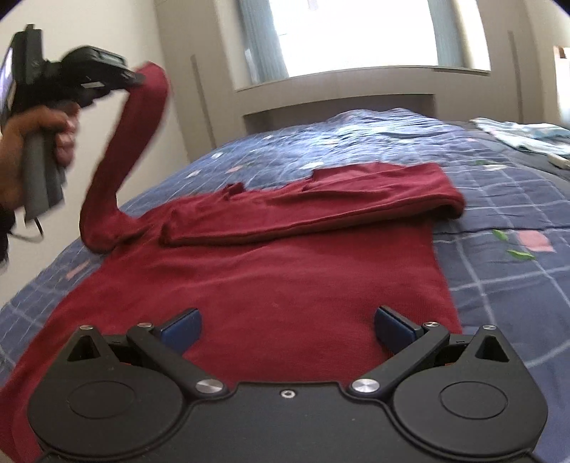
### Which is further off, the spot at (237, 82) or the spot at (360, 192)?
The spot at (237, 82).

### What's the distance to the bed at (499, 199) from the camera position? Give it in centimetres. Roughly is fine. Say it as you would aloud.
Twenty-five centimetres.

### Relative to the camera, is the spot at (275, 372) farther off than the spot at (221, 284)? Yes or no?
No.

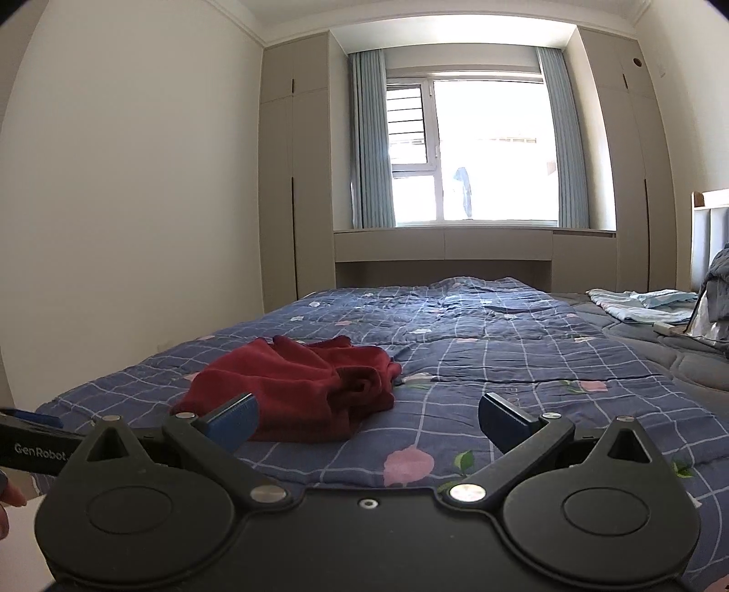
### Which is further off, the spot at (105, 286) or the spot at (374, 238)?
The spot at (374, 238).

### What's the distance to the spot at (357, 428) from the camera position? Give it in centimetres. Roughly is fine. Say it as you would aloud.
Thirty-four centimetres.

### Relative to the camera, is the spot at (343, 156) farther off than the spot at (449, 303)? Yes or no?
Yes.

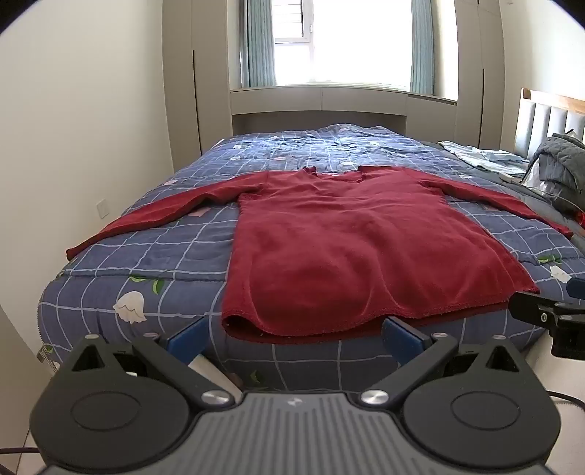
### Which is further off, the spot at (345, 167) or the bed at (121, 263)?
The spot at (345, 167).

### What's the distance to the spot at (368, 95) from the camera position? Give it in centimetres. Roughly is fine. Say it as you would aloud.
One hundred seventy-six centimetres.

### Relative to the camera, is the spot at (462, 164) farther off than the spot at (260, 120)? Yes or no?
No.

